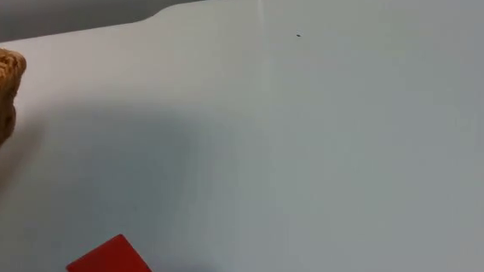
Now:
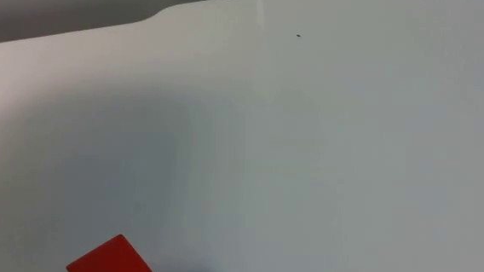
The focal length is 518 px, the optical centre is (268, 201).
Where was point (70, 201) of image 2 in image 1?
[69, 201]
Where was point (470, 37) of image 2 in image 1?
[471, 36]
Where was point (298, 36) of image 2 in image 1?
[298, 36]
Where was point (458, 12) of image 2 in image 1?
[458, 11]
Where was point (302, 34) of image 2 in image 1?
[302, 34]
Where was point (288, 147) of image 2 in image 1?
[288, 147]
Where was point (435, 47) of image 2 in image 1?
[436, 46]
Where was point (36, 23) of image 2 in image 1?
[35, 23]
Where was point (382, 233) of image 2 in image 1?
[383, 232]
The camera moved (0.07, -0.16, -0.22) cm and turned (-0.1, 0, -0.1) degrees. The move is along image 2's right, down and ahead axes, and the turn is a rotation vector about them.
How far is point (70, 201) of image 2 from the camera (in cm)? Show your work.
Match in image 1: (69, 201)
Lens distortion: small
Corrected for the turn = (69, 201) rotated by (0.1, 0, 0.1) degrees = (69, 200)
Shift in x = 69 - 70 = -1 px, too small to triangulate
Estimated depth ~ 51.8 cm
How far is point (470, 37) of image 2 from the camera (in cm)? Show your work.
Match in image 1: (471, 36)
Lens distortion: small
Corrected for the turn = (471, 36) rotated by (0.1, 0, 0.1) degrees = (471, 35)
Shift in y = 35 - 37 = -2 px, too small to triangulate
Estimated depth ~ 64.4 cm
